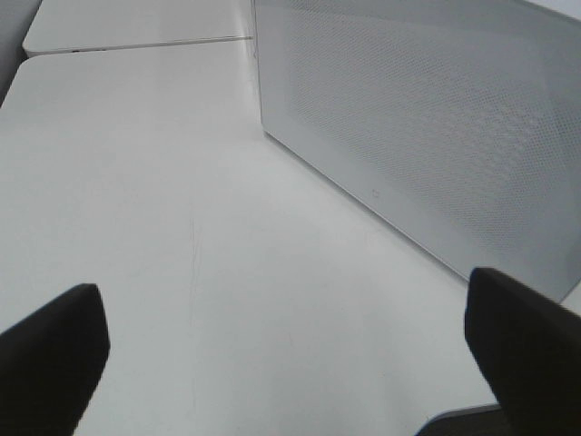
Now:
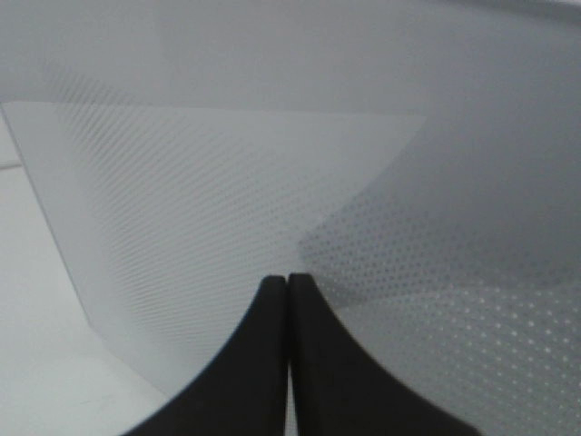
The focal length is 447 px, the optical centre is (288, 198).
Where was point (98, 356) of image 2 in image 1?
[270, 131]
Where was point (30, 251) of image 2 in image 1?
[228, 81]
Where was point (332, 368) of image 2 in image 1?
on the gripper
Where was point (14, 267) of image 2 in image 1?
[221, 88]
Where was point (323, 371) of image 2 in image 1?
on the gripper
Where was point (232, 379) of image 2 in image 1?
on the gripper
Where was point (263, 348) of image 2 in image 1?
on the gripper
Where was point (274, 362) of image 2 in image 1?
on the gripper
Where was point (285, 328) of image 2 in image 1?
on the gripper
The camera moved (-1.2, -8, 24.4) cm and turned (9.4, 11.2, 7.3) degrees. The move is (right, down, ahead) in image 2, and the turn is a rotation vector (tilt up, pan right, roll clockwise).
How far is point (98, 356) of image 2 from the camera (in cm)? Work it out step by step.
Match in image 1: (270, 131)
Lens distortion: small
Without the rotation = (270, 131) rotated by (-9.4, -11.2, -7.3) degrees = (177, 213)
Shift in y = 213 - 356 = -143 px
Pixels from centre = 213 - 198 = 15 px
Depth = (focal length * move down - pixels from centre * move ahead) / shift = (447 * (-8) - 15 * 24.4) / (-143) = (-3576 - 366) / (-143) = -3942 / (-143) = 27.6 cm
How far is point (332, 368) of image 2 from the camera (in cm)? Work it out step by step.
Match in image 1: it moves with the camera, so can't triangulate
Depth ~ 7.5 cm
